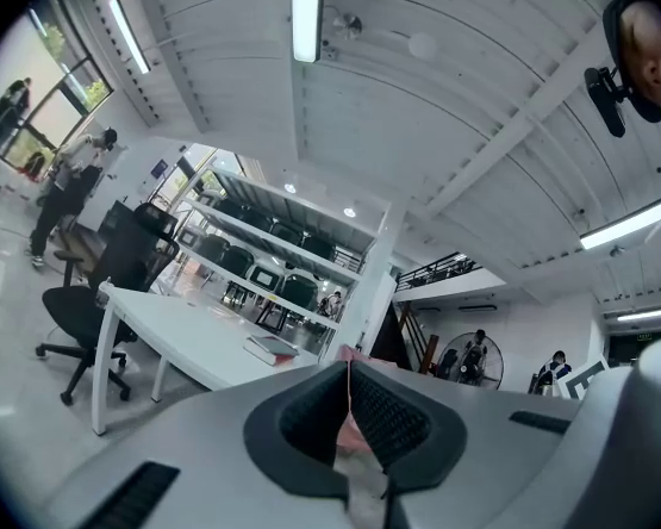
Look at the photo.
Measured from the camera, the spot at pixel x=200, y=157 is 16.4 ft away.
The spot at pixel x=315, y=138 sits 7.3 ft from the camera.
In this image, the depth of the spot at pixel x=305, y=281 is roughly 5.3 ft.
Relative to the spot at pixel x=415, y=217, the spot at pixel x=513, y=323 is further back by 1.7 ft.
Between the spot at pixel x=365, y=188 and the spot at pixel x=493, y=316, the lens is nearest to the spot at pixel x=365, y=188.
